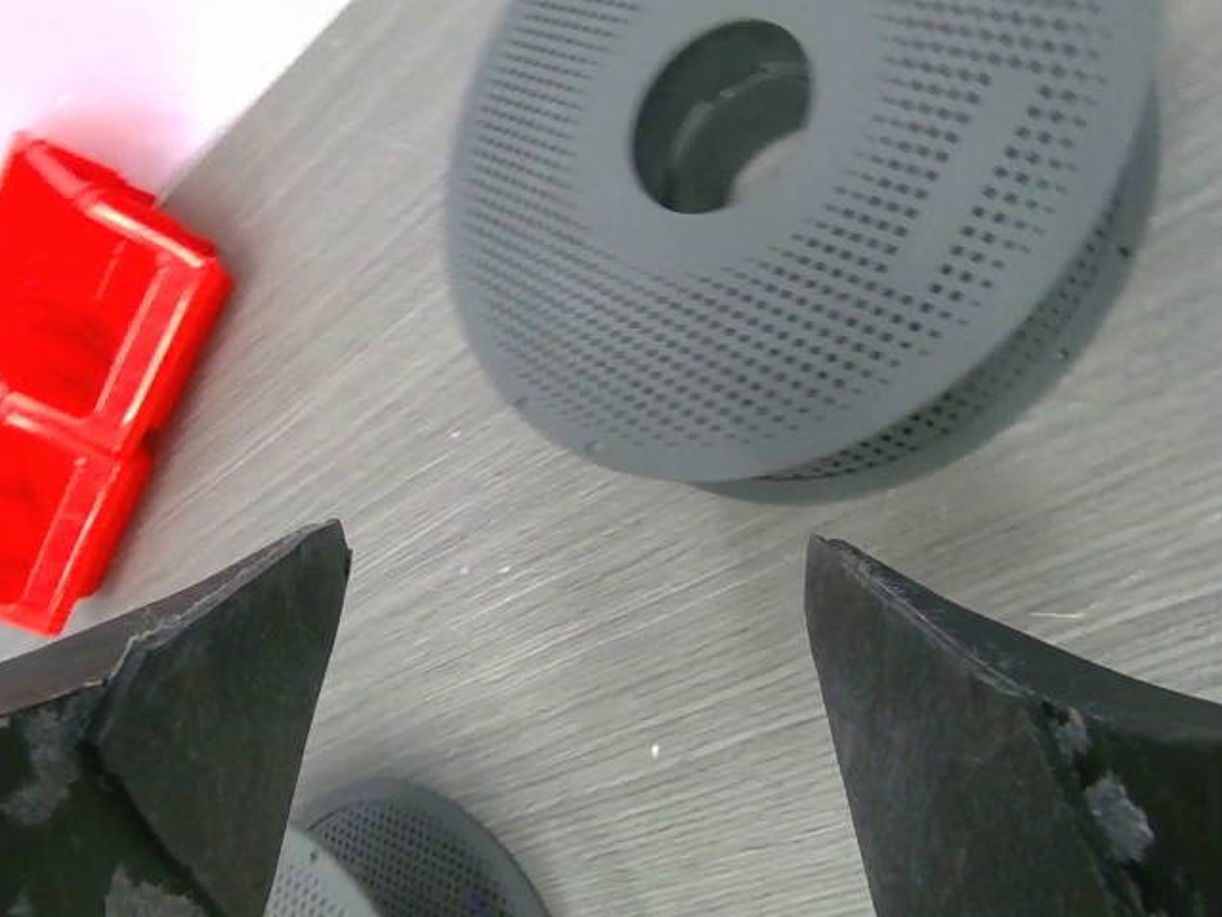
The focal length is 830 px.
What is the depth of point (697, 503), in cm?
28.3
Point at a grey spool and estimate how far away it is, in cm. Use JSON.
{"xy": [770, 339], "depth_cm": 20.3}
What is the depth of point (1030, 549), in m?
0.223
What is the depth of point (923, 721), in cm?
9.8
